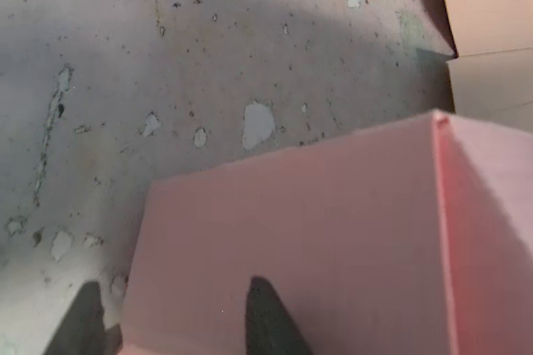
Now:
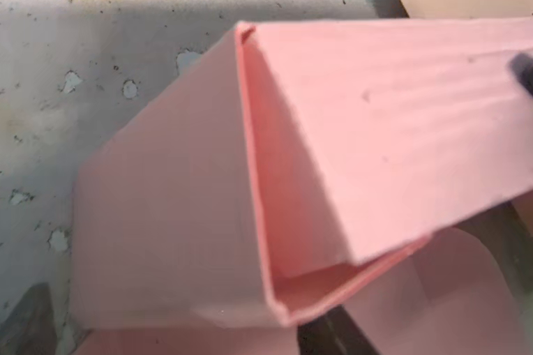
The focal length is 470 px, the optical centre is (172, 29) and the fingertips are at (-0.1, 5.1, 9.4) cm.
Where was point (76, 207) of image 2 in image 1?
[135, 251]
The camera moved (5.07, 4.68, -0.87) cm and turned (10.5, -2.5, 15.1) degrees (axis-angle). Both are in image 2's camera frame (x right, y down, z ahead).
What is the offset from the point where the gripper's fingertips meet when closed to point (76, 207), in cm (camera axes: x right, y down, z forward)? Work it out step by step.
Same point in image 1: (135, 251)
Lens distortion: small
Corrected for the turn = (135, 251) rotated by (-10.5, 2.5, -15.1) degrees = (230, 366)
Disparity in y = 366 − 207 = 159 px
Pixels from centre = 366 − 29 = 337 px
Depth = (focal length × move down − pixels from centre × move ahead) ÷ disparity = (470 × 4.68 − 337 × (-0.87)) ÷ 159 = (2199.6 − (-293.19)) ÷ 159 = 2492.79 ÷ 159 = 15.7 cm
Right of the camera ≈ -3.2 cm
Down from the camera ≈ 5.5 cm
From the fingertips = (right, down, depth) − fingertips = (-3.2, 5.5, 15.7) − (-0.1, 5.1, 9.4) = (-3.1, 0.4, 6.3) cm
Between the fingers? no
